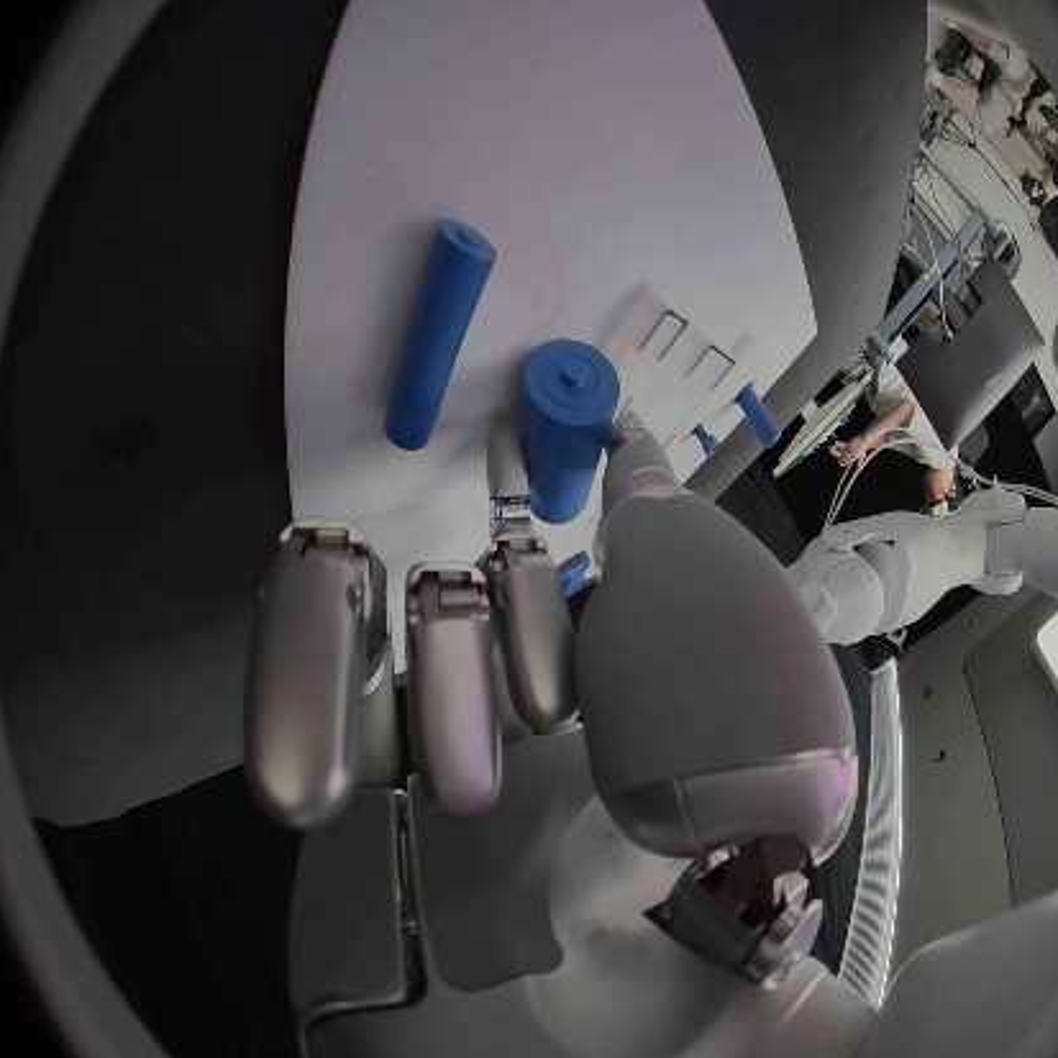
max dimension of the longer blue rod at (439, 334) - 4.9 centimetres.
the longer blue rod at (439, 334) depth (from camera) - 6.7 centimetres.
